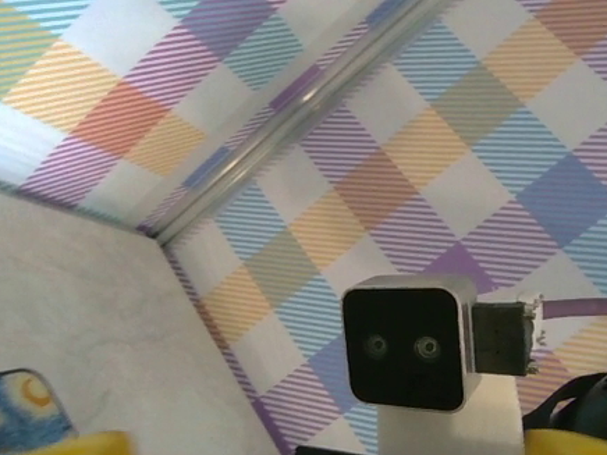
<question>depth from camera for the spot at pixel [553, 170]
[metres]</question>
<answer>Estimated at 0.685 m.</answer>
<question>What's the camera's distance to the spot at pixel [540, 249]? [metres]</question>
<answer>Roughly 0.671 m.</answer>
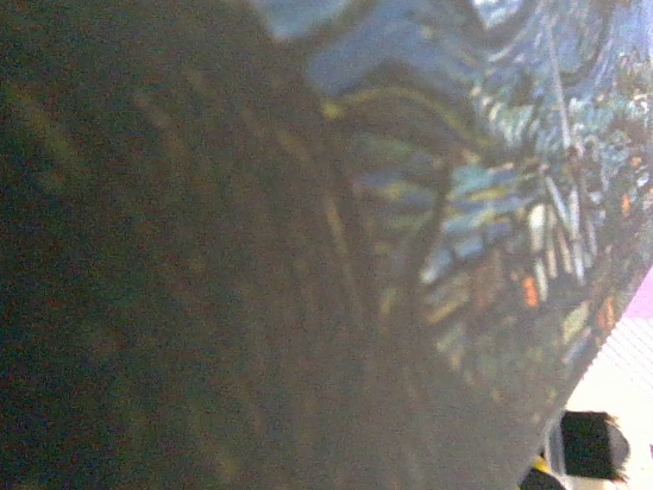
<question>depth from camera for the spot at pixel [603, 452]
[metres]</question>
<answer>Estimated at 0.175 m.</answer>
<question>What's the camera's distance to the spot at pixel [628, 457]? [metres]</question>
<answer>Roughly 0.178 m.</answer>
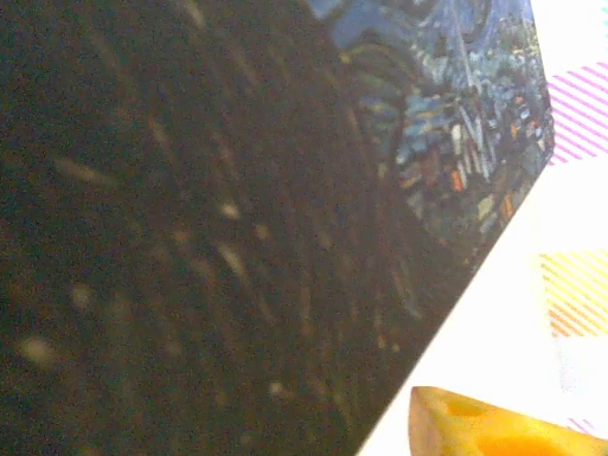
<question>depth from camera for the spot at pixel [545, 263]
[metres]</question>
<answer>Estimated at 0.476 m.</answer>
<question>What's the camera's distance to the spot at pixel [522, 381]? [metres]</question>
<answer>Roughly 0.342 m.</answer>
